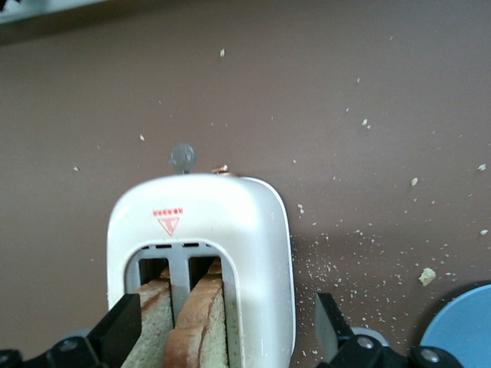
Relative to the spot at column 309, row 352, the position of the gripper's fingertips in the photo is higher.
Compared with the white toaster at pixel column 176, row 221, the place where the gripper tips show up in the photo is lower.
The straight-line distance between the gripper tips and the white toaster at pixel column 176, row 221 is 7.7 centimetres.
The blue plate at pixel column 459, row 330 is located 28.7 centimetres from the end effector's fingertips.
